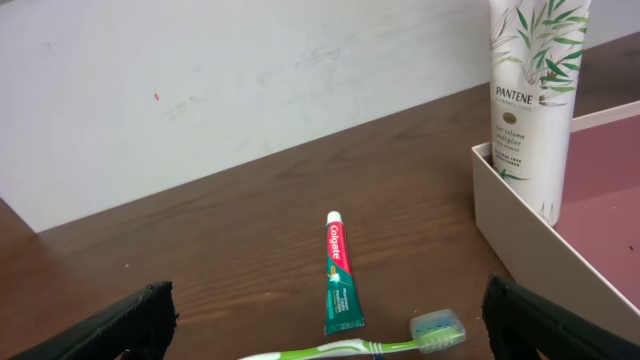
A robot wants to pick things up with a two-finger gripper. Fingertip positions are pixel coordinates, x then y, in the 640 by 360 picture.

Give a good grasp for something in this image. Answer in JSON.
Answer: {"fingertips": [[320, 270], [361, 262]]}

